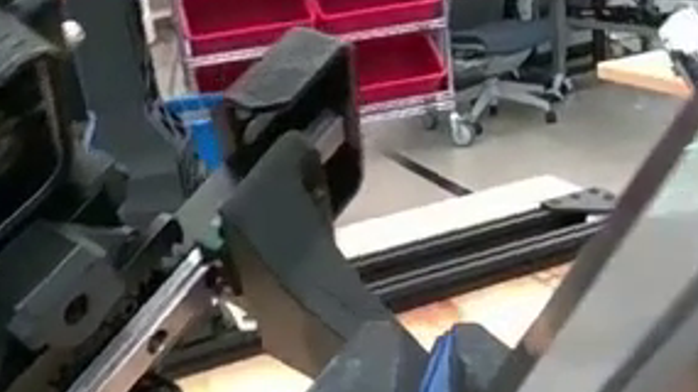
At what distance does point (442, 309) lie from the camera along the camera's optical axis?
0.622 m

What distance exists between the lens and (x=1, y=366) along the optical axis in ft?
0.534

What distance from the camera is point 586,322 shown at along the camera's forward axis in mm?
49

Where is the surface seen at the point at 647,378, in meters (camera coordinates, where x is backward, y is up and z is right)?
(-0.044, -0.010, 0.017)

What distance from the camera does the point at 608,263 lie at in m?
0.048

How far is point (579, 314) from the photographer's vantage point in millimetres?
50

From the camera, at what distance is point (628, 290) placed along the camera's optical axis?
4.5cm

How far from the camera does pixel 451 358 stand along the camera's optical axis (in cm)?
9.2

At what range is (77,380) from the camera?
0.579ft

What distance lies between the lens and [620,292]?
46 mm
